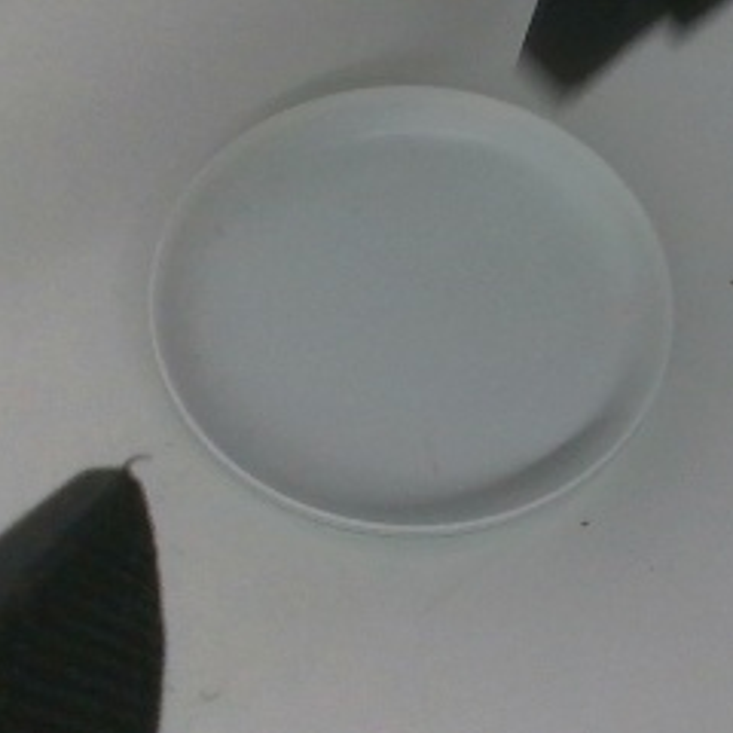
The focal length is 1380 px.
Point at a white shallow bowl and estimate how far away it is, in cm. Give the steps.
Location: (413, 297)
Opposite edges: (154, 309), (670, 309)
Apparent size = 670 - 154 = 516 px
True size ~ 19.6 cm
Depth = focal length * true size / apparent size = 1380 * 19.6 / 516 = 52.4 cm
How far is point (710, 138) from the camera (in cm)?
61.9
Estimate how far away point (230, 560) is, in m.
0.467
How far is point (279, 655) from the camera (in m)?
0.450
